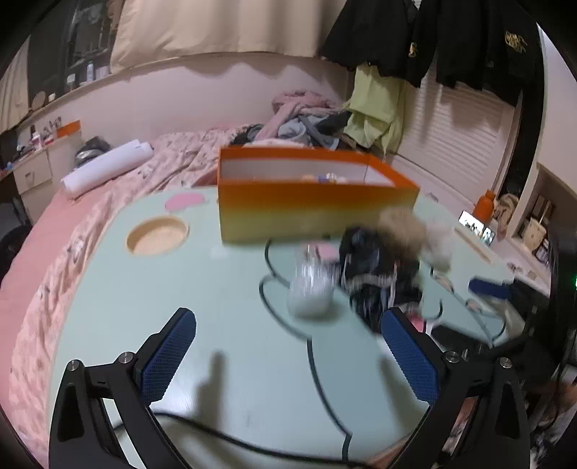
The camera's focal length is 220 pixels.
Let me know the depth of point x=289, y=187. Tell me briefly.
Point x=289, y=187 sits 193mm from the camera.
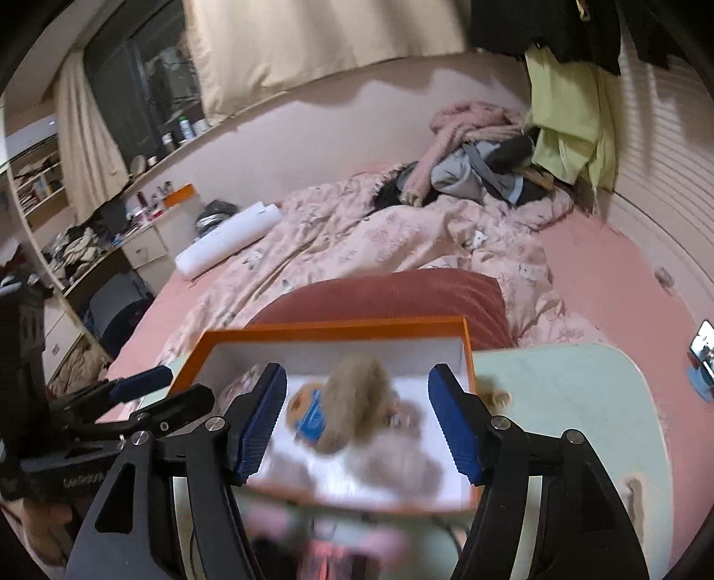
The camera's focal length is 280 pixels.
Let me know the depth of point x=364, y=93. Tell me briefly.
Point x=364, y=93 sits 961mm from the camera.
